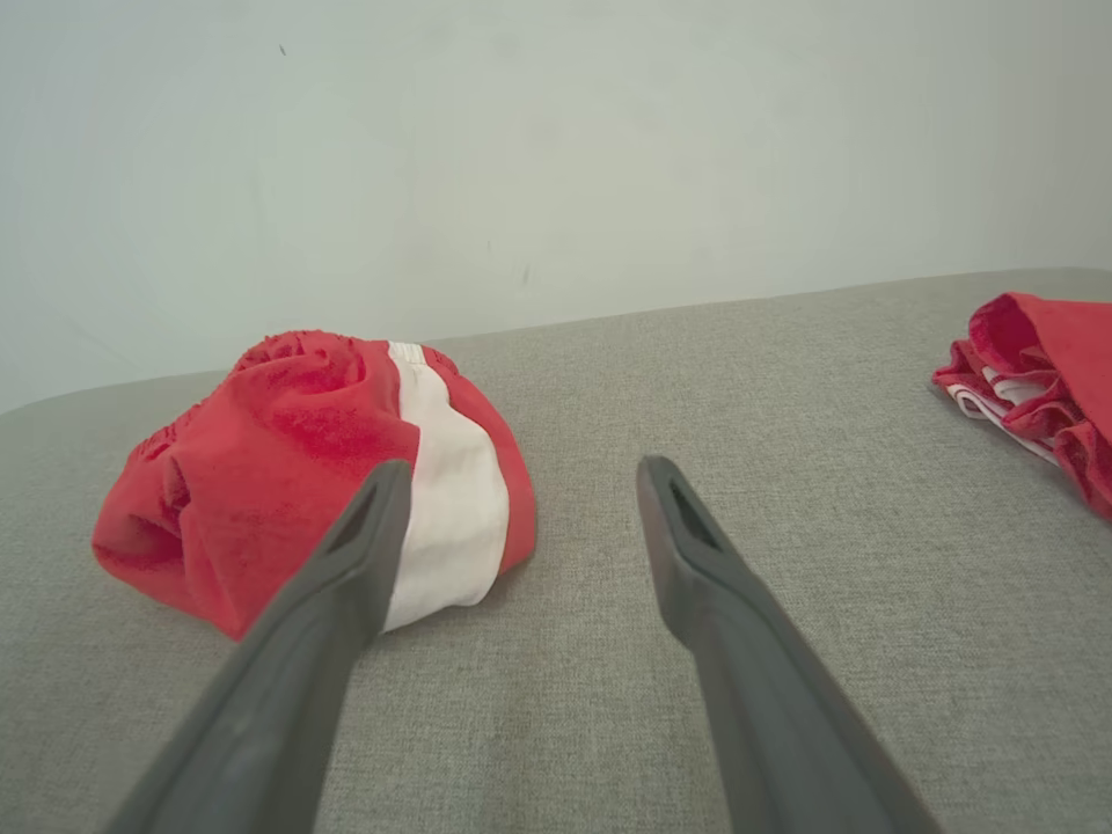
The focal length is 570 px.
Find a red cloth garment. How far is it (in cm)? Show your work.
Position in the image: (329, 403)
Opposite edges: (108, 495), (525, 469)
Size in pixels = sqrt((525 - 108)^2 + (495 - 469)^2) = 418 px
True size ≈ 15.3 cm
Distance from the camera = focal length * true size / size in pixels = 570 * 15.3 / 418 = 20.9 cm
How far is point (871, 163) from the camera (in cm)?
50.6
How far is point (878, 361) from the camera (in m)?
0.300
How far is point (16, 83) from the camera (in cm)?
55.1
